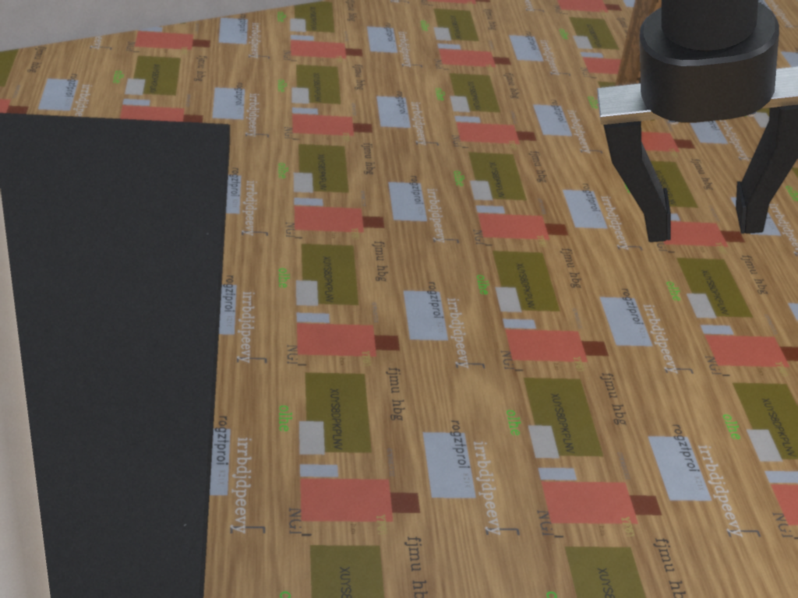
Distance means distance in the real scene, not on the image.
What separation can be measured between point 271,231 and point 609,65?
1.10 metres

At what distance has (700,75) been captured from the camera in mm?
518

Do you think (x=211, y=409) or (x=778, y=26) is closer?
(x=778, y=26)

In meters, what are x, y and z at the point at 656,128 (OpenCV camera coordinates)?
(0.567, -0.375, 2.642)

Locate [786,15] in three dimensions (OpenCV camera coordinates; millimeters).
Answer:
(1042, -764, 3229)

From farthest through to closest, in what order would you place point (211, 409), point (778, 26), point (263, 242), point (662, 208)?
point (263, 242) > point (211, 409) > point (662, 208) > point (778, 26)

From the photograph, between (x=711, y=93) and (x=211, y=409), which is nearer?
(x=711, y=93)

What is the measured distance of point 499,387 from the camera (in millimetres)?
1903

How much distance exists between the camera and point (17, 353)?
0.963ft

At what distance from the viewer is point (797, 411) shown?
1.93 m

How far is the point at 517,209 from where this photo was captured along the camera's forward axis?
232.2 cm

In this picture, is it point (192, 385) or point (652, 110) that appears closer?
point (652, 110)

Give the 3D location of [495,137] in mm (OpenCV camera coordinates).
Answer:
(203, -342, 2538)

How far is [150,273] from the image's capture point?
0.90 meters

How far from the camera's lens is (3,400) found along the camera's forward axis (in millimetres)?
291

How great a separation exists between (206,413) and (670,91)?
0.39 m

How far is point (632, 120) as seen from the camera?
555 mm

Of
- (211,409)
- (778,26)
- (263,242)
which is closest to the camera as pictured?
(778,26)

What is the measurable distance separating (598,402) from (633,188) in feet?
4.41

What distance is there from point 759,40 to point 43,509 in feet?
1.56

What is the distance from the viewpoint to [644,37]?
0.53 metres

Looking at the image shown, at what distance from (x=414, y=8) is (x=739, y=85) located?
257.3 centimetres

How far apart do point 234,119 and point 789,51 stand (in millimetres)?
1461
